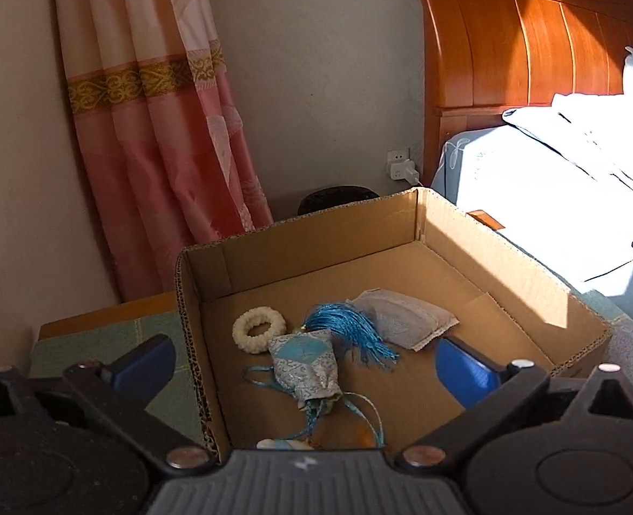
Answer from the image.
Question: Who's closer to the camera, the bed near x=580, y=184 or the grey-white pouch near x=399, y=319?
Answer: the grey-white pouch

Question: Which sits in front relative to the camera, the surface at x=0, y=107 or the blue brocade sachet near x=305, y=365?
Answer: the blue brocade sachet near x=305, y=365

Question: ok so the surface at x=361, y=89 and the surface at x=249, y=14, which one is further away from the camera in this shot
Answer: the surface at x=361, y=89

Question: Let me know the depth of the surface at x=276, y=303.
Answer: 35.9 cm

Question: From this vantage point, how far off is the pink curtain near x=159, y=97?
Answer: 62.1 cm

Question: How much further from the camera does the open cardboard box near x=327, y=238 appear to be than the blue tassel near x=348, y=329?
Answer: 7.8 cm

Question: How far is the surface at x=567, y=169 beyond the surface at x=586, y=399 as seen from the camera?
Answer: 78.5 cm

